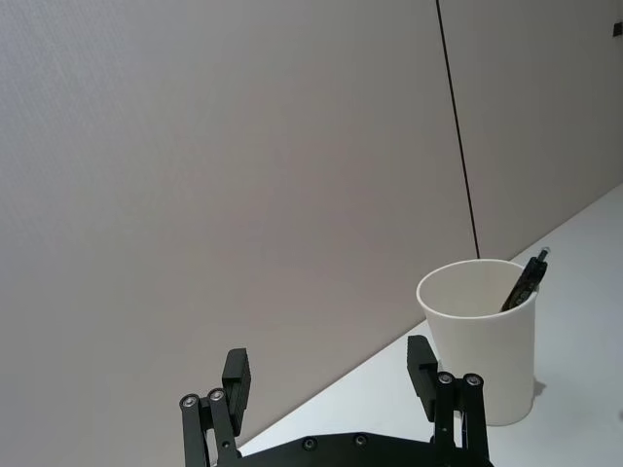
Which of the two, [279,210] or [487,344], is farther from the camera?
[279,210]

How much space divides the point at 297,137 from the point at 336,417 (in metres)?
0.268

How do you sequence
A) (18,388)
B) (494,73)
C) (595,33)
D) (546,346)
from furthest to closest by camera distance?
(595,33) > (494,73) > (546,346) > (18,388)

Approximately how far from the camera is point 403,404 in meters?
0.358

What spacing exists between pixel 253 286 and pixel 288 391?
11.8 cm

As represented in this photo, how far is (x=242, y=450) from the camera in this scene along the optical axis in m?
0.355

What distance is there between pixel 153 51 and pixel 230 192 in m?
0.123

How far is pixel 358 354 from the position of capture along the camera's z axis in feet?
1.391

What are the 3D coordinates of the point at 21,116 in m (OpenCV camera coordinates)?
(-0.194, -0.074, 0.253)

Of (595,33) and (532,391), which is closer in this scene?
(532,391)

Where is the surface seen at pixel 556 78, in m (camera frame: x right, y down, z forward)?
(0.350, -0.216, 0.547)

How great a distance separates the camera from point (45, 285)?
268 mm

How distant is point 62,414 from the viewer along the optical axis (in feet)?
0.925

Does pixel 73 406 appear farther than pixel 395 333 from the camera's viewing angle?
No

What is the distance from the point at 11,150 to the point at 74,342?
142 mm

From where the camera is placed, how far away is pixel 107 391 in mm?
296

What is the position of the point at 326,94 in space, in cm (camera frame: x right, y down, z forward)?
(1.3, -12.8, 37.0)

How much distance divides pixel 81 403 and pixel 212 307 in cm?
11.8

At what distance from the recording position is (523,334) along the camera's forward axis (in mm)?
269

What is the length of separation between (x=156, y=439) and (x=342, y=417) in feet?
0.542

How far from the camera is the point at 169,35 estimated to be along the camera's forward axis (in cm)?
29.4

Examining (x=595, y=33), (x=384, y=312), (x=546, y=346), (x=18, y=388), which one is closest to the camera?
(x=18, y=388)

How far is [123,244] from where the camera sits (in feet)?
0.958
